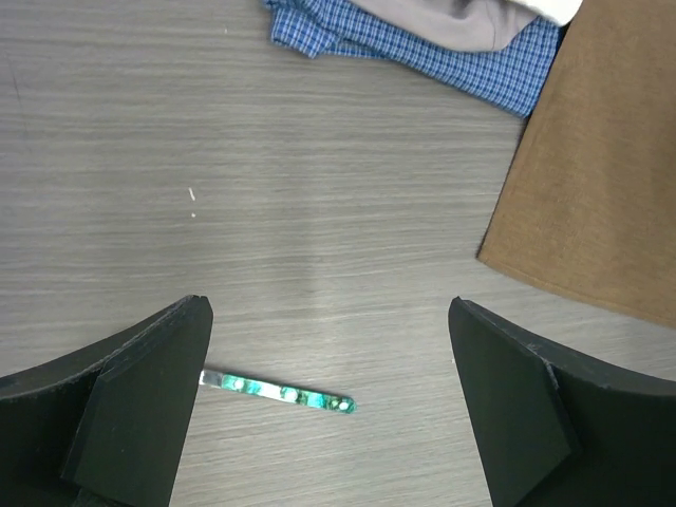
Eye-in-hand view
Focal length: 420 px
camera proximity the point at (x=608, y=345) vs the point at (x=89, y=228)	point at (x=89, y=228)
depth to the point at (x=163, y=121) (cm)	34.1
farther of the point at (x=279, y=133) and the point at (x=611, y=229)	point at (x=611, y=229)
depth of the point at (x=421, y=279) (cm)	38.2
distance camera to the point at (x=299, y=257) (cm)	35.9
